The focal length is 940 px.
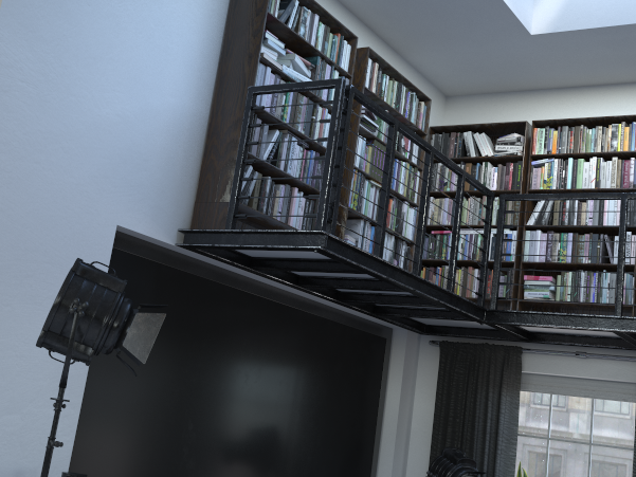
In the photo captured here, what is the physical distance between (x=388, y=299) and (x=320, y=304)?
56 cm

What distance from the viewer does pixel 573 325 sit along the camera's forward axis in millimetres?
6230

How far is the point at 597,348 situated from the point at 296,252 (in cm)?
288

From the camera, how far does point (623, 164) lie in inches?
275

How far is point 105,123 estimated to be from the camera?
4.72 metres

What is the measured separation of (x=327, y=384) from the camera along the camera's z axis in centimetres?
679

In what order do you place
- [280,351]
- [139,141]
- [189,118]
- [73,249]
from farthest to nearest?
[280,351]
[189,118]
[139,141]
[73,249]

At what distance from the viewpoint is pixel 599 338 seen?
22.9 ft

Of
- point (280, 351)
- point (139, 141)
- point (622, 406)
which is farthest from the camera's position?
point (622, 406)

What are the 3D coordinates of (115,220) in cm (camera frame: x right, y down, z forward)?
(-103, -9, 480)

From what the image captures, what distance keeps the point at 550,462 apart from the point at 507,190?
6.82ft

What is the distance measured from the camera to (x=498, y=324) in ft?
21.4

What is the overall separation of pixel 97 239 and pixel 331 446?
113 inches

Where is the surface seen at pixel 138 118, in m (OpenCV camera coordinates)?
(-0.95, -0.63, 4.92)

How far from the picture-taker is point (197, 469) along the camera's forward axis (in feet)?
18.3

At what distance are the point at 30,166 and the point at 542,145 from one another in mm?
4346

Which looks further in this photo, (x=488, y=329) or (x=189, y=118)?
(x=488, y=329)

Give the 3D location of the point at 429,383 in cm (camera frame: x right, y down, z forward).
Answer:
(90, 116, 767)

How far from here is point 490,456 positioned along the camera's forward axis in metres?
7.12

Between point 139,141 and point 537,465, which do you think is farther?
point 537,465

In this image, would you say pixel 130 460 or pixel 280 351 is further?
pixel 280 351

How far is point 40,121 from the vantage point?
4367mm

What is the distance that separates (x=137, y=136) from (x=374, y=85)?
2194 millimetres
